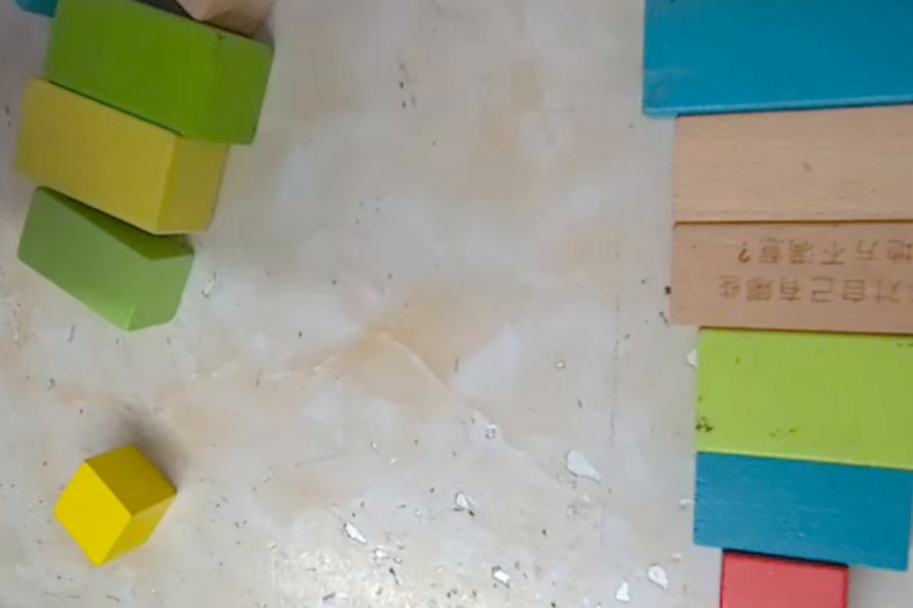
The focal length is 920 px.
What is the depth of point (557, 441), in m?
0.268
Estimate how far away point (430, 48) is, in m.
0.268
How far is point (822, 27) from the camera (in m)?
0.213
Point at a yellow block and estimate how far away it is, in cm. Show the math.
Pixel: (130, 152)
Endpoints: (19, 127), (216, 200)
Apparent size = √((216 − 19)² + (200 − 127)²) = 210 px
Actual size ≈ 6.6 cm
Depth = focal length × actual size ÷ apparent size = 920 × 6.6 ÷ 210 = 28.9 cm
